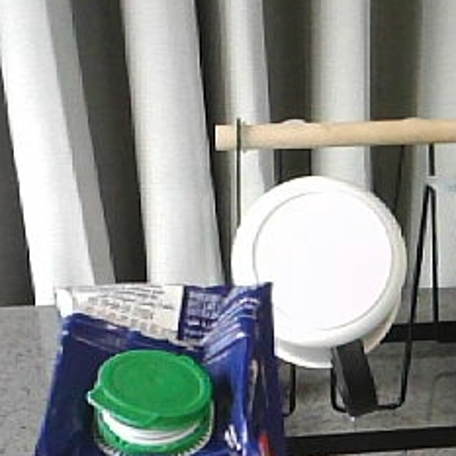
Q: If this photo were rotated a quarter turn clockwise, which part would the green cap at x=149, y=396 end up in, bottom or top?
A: top
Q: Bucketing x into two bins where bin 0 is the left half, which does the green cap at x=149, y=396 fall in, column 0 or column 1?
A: column 0
